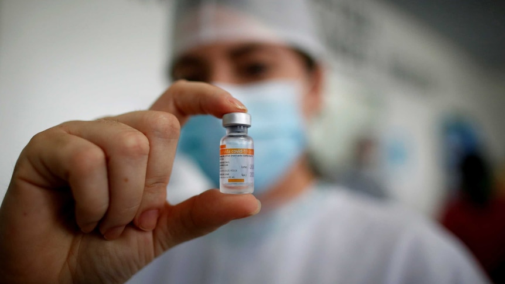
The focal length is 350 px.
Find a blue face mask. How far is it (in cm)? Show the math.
Pixel: (263, 130)
Opposite edges: (186, 154), (300, 114)
Size in the image = √((300 - 186)² + (154 - 114)²) = 121 px
True size ≈ 13.5 cm
Distance from the camera = focal length × true size / size in the image = 350 × 13.5 / 121 = 39.0 cm
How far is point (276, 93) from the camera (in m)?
0.393
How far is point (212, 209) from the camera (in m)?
0.228
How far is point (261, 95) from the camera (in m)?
0.387
